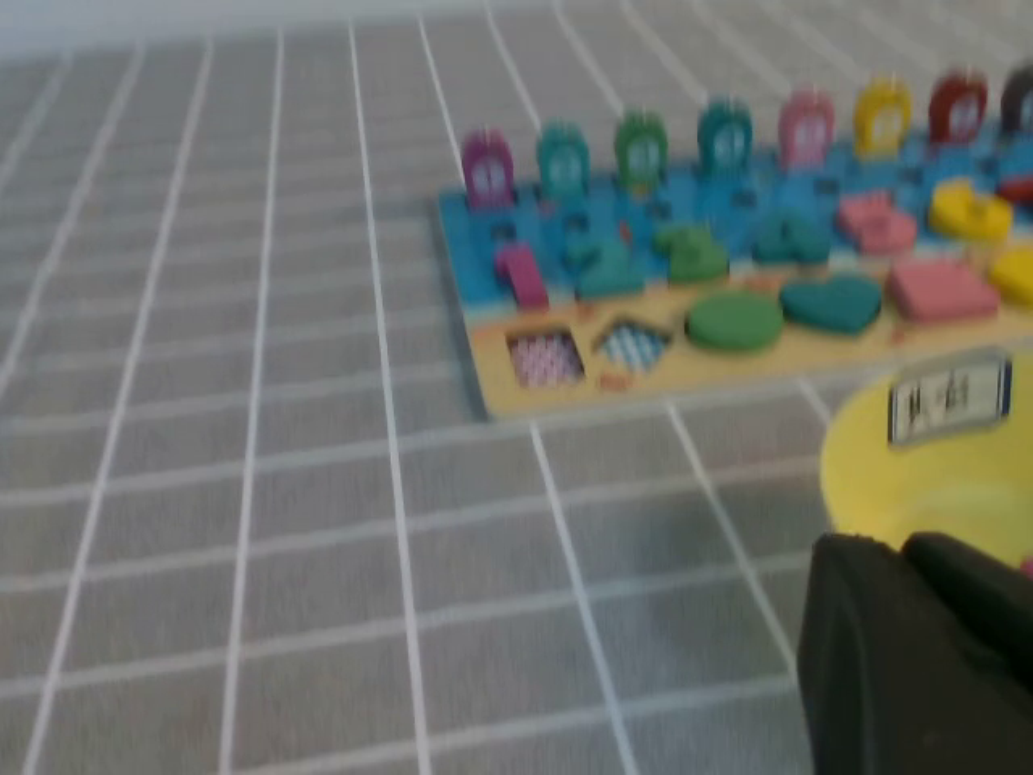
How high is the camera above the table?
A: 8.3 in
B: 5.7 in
A
